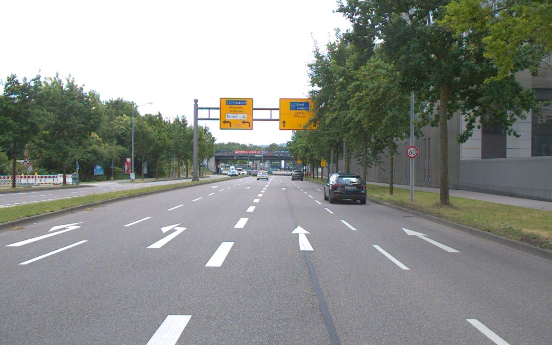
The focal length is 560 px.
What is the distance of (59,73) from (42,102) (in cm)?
1133

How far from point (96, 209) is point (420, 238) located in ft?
39.7

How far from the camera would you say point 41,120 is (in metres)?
41.3

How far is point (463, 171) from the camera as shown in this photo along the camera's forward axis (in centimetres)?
3974

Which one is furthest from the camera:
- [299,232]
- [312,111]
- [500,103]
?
[312,111]

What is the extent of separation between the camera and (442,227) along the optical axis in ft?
52.4

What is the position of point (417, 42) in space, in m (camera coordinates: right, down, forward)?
(5.06, -4.43, 19.87)

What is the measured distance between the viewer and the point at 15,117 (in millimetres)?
42260

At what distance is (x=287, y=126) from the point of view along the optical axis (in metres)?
54.7

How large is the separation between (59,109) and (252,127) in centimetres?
1756

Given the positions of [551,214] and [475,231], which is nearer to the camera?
[475,231]

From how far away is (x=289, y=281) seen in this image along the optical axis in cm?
759

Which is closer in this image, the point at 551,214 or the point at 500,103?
the point at 551,214

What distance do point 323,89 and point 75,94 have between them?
22.0 m

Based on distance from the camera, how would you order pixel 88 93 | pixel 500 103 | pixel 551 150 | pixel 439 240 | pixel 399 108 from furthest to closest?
1. pixel 88 93
2. pixel 551 150
3. pixel 399 108
4. pixel 500 103
5. pixel 439 240

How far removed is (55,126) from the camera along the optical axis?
50.3 meters

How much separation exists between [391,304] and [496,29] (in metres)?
8.98

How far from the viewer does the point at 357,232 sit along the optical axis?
45.9 ft

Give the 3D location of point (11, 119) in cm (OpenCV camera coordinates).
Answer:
(-1949, -373, 4178)

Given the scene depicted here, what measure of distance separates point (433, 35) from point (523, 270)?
12173 millimetres

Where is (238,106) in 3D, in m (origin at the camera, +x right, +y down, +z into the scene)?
(-3.64, -6.12, 54.65)

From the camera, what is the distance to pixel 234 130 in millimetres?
54694
